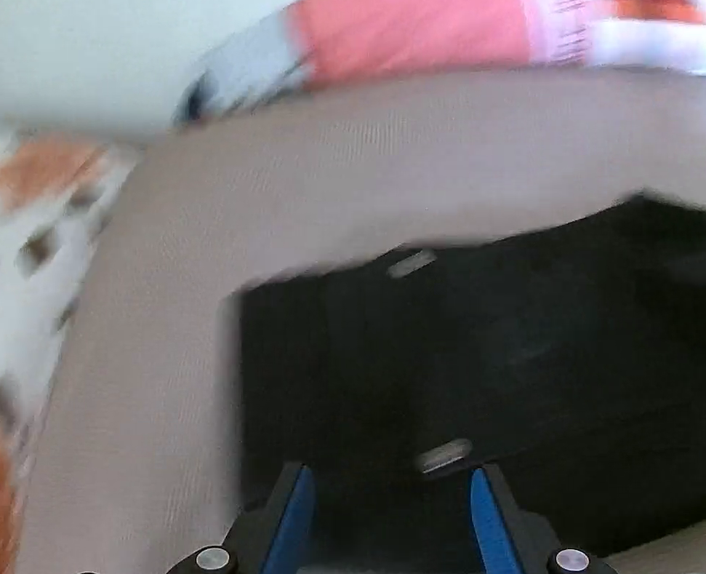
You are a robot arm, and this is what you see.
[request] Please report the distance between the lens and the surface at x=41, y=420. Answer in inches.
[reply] 10.7 in
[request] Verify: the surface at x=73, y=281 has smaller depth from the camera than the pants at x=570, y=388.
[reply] no
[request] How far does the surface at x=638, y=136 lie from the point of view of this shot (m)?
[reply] 0.363 m
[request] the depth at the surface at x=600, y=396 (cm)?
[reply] 18.1 cm
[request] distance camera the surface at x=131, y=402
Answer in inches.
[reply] 10.4 in
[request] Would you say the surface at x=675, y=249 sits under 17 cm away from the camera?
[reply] no
